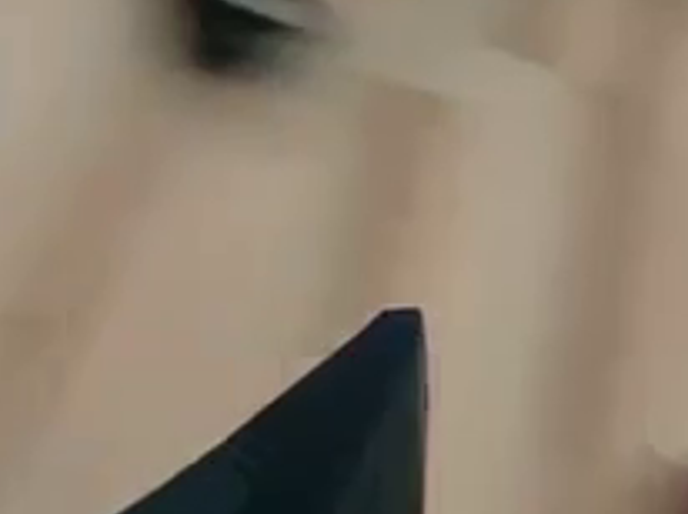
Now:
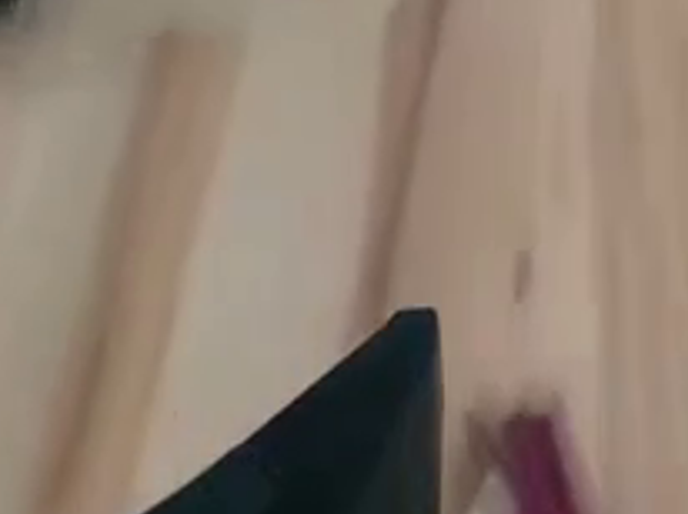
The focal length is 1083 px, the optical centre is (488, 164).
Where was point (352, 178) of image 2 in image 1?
[559, 247]
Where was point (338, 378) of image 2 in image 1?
on the gripper
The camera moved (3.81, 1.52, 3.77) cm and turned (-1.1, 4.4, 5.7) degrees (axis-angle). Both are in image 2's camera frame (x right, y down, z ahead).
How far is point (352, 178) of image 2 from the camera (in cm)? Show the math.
In image 1: (559, 247)
Lens distortion: small
Corrected for the turn = (559, 247) rotated by (1.1, -4.4, -5.7) degrees = (483, 223)
Parallax in x = 483 − 352 = 131 px
Pixels from centre = 483 − 488 = -5 px
Depth = (focal length × move right − pixels from centre × move ahead) ÷ parallax = (1083 × 3.81 − (-5) × 3.77) ÷ 131 = (4126.23 − (-18.85)) ÷ 131 = 4145.08 ÷ 131 = 31.6 cm
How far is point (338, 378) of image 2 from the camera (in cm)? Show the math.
In image 1: it moves with the camera, so can't triangulate
Estimated depth ≈ 8.7 cm
